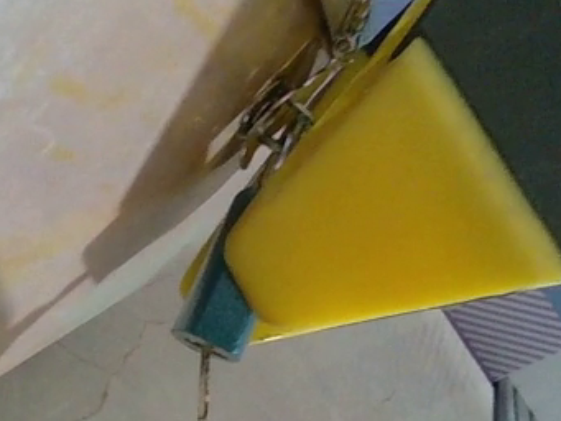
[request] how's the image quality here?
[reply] It's a bit soft and grainy, with a distinct shadow falling on the pale surface at left.
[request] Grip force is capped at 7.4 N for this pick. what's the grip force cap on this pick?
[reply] 7.4 N
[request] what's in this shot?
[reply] A close-up of a big yellow wedge-shaped piece next to a small teal object with tangled metal parts, over a pale cracked-looking surface.
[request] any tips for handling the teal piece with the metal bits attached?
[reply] Grip it by the solid teal body and keep the loose metal parts from snagging.
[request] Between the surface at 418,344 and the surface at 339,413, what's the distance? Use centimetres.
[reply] 18.8 centimeters
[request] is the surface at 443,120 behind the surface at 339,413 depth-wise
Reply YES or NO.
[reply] NO
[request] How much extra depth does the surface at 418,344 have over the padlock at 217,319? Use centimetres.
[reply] 43.1 centimeters
